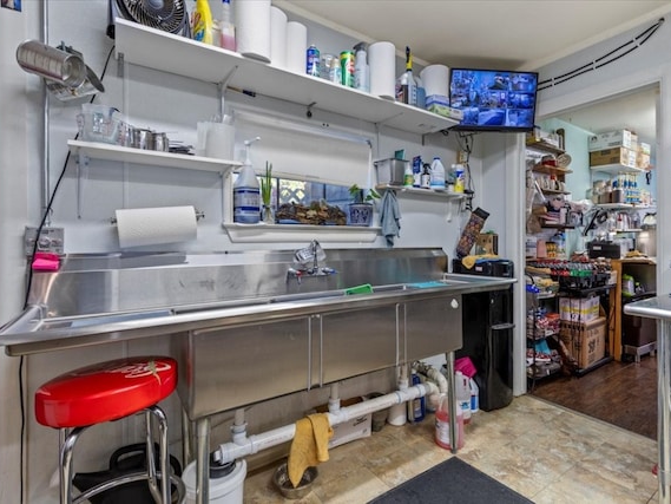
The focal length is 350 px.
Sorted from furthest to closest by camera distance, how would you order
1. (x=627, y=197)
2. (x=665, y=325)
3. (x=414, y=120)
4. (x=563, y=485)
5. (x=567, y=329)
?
(x=627, y=197) > (x=567, y=329) > (x=414, y=120) > (x=563, y=485) > (x=665, y=325)

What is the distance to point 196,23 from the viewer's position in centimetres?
164

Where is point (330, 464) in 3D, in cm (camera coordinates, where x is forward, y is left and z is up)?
(202, 2, -121)

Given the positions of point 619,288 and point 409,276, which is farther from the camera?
point 619,288

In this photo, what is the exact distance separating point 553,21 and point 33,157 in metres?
3.00

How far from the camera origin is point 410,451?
2133 mm

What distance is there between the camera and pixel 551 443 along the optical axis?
2.19 m

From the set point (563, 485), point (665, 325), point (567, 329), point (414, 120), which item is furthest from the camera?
point (567, 329)

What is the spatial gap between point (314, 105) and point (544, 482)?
250 cm

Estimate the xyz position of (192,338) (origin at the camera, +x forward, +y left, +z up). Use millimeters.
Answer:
(1265, 502, -304)

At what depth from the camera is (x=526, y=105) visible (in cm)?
259

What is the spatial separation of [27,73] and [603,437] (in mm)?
3645

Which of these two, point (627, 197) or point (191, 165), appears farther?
point (627, 197)

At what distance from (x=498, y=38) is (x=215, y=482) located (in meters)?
3.12

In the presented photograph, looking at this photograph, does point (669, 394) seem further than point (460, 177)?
No

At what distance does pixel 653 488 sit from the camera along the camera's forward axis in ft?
5.80

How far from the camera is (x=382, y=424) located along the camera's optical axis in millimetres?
2417

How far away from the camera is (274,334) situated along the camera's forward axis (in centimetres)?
144

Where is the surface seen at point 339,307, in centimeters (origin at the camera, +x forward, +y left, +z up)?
(156, -2, -24)

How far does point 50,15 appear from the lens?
4.97 feet

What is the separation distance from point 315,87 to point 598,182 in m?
4.51

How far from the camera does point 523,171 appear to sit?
283 centimetres

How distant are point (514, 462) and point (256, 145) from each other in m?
2.35
